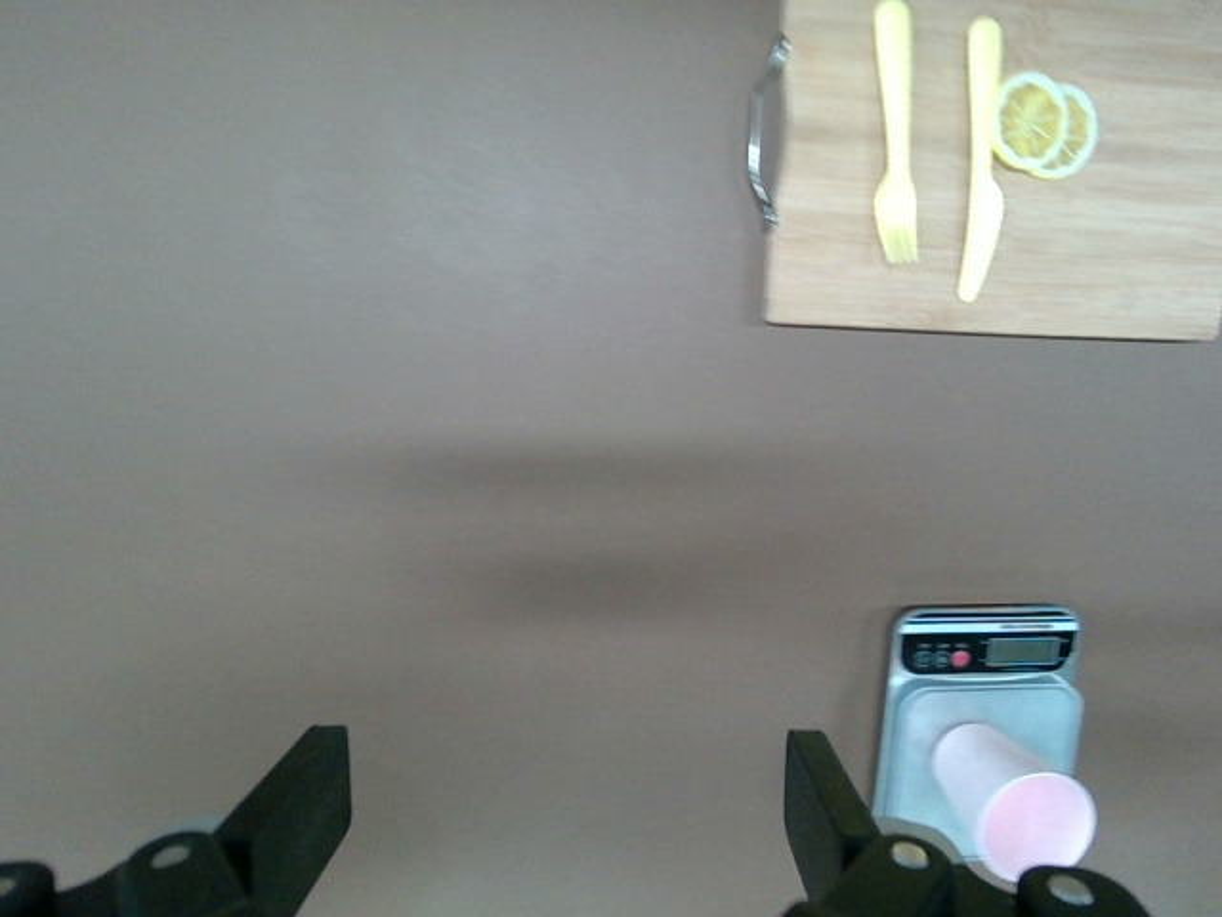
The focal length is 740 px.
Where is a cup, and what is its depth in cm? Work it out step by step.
Location: (1028, 816)
Endpoints: (964, 824), (1055, 773)
Size in pixels = sqrt((1055 - 964)**2 + (824 - 773)**2) = 104 px
Physical size ~ 6.6 cm
Distance = focal length * physical size / size in pixels = 740 * 6.6 / 104 = 47.0 cm
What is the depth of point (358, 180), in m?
0.46
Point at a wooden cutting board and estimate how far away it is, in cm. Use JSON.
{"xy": [1110, 253], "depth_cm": 50.7}
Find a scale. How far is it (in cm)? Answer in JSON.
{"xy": [995, 667], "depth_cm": 54.8}
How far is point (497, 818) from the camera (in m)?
0.55
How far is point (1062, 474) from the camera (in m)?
0.55
